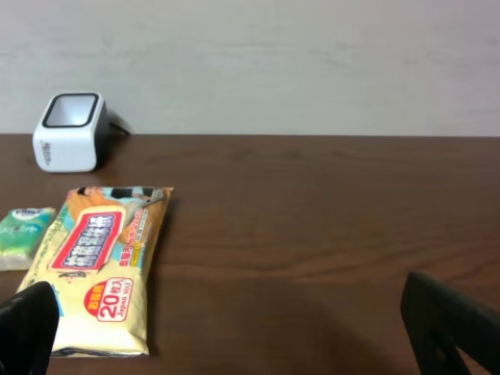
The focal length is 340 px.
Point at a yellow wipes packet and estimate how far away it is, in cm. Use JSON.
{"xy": [93, 259], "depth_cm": 28.4}
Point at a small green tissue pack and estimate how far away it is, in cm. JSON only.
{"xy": [4, 253], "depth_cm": 31.2}
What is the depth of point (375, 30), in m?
0.51
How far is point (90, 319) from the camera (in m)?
0.24
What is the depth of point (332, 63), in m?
0.54
